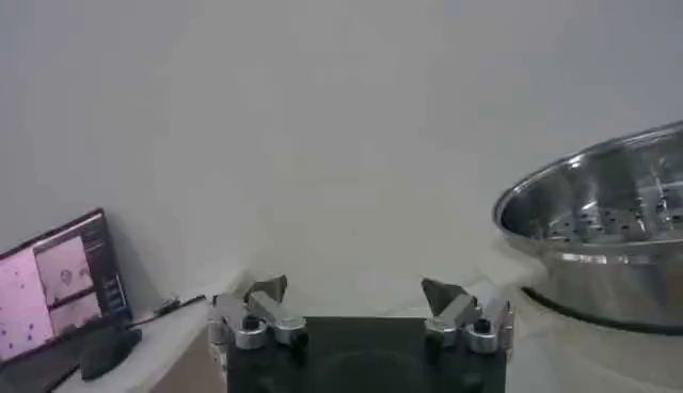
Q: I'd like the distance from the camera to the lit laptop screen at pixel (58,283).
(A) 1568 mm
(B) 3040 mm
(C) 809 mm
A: (C)
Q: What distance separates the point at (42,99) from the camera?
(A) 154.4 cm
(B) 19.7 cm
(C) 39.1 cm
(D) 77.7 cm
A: (D)
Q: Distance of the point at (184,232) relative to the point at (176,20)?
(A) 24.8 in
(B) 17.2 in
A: (B)
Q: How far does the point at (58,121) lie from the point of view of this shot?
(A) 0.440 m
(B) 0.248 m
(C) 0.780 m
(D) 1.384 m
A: (C)
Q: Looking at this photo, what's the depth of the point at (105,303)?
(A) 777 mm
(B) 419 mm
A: (A)
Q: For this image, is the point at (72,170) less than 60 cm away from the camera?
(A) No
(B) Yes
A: (A)
